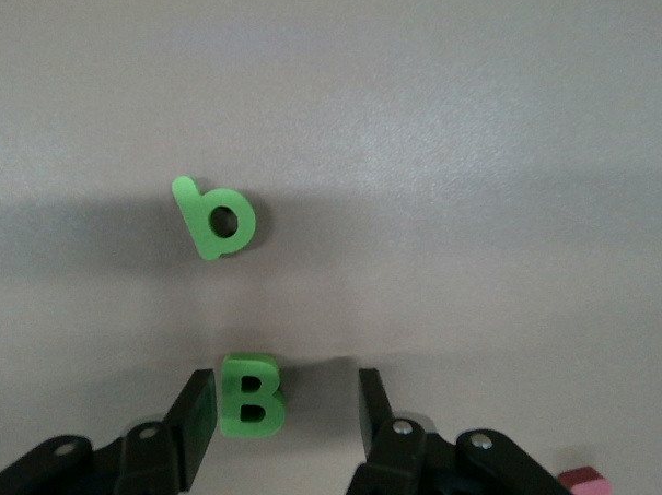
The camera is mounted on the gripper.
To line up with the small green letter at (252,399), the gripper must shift left.
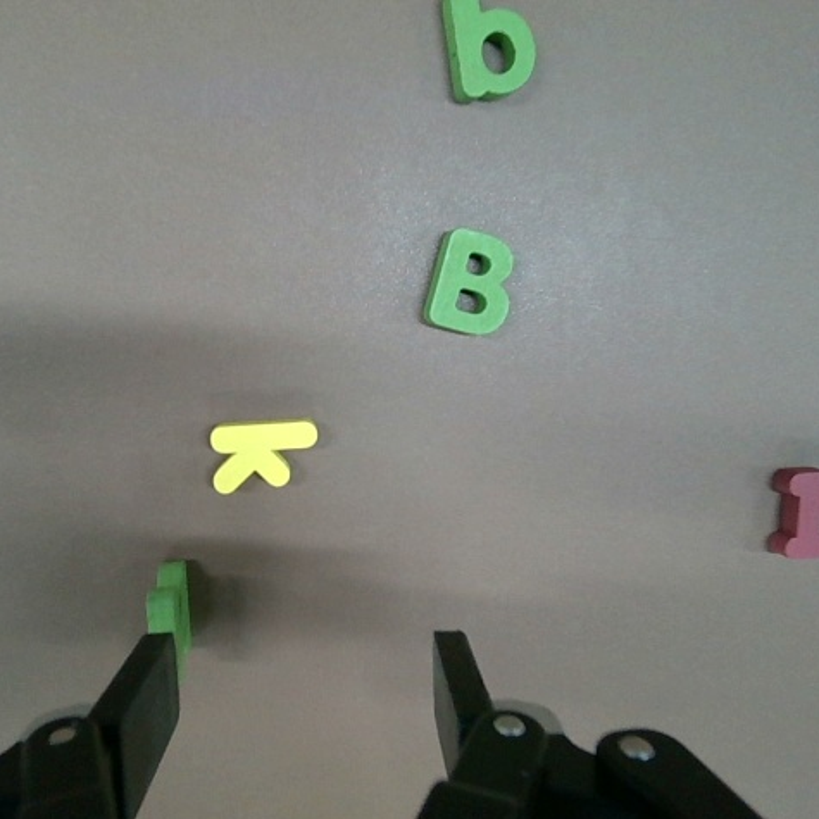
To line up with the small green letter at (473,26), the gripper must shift right.
